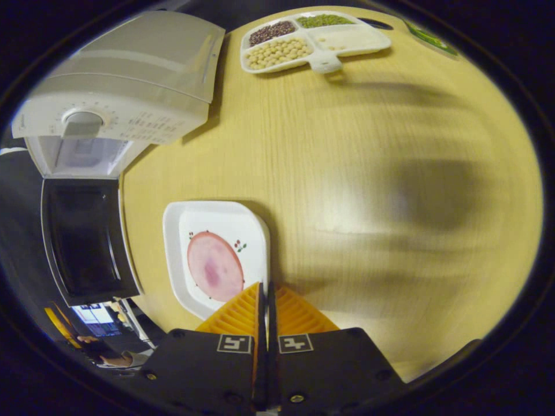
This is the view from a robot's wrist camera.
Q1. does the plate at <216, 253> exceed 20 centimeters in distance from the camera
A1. No.

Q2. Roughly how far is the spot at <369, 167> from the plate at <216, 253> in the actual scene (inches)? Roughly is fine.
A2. The direct distance between the spot at <369, 167> and the plate at <216, 253> works out to 6 inches.

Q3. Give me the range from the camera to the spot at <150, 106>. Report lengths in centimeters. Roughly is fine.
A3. The spot at <150, 106> has a depth from the camera of 10 centimeters.

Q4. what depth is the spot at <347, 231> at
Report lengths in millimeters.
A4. The distance between the lens and the spot at <347, 231> is 116 millimeters.

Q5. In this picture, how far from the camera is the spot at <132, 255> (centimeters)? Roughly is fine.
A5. From the viewpoint of this photo, the spot at <132, 255> is 35 centimeters away.

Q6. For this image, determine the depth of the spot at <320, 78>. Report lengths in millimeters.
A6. The spot at <320, 78> sits 116 millimeters from the camera.

